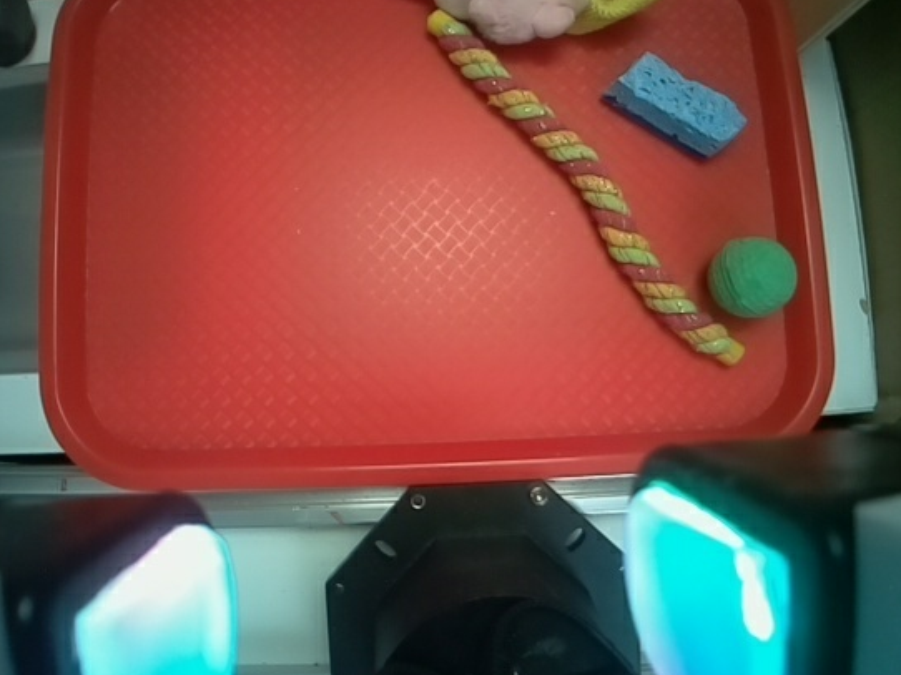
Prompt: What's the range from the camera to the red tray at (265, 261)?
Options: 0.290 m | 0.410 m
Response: 0.290 m

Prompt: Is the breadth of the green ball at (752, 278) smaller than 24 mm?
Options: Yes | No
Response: No

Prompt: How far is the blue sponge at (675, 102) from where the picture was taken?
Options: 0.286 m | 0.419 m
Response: 0.286 m

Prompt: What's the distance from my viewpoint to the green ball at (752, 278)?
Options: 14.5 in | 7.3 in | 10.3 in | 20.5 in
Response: 10.3 in

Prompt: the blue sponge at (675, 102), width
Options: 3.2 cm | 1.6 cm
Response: 3.2 cm

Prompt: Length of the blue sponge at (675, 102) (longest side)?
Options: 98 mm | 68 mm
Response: 68 mm

